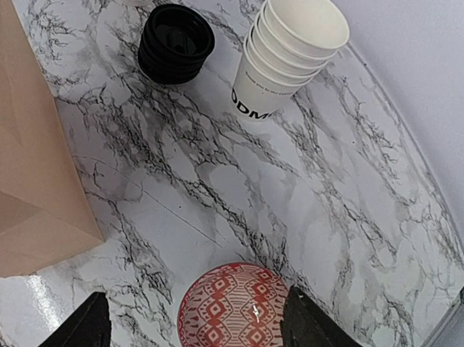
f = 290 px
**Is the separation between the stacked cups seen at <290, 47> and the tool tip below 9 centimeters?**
No

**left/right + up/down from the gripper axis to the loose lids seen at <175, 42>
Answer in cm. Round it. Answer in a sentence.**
Aligning the claw with the loose lids seen at <175, 42> in the tool frame takes 2 centimeters left and 7 centimeters up.

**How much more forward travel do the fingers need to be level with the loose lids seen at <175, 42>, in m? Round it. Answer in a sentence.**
Along where the gripper points, the separation between its tips and the loose lids seen at <175, 42> is 0.31 meters.

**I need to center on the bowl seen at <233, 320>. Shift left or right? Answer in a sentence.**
To grasp the bowl seen at <233, 320>, the jaws have to slide right.

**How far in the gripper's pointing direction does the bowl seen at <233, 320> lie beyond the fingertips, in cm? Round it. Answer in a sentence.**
Along the tool axis, the bowl seen at <233, 320> sits beyond the tool tip by 12 centimeters.

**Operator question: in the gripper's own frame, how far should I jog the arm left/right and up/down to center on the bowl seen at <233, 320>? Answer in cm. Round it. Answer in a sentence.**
The in-plane displacement from the gripper axis to the bowl seen at <233, 320> amounts to 4 centimeters right and 20 centimeters down.

